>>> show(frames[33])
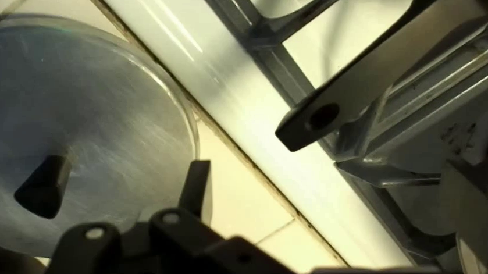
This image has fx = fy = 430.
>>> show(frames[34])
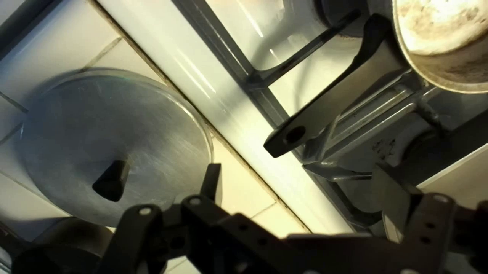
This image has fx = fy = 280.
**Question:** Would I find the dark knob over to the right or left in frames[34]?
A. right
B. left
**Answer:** B. left

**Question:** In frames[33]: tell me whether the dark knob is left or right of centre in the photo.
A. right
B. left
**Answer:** B. left

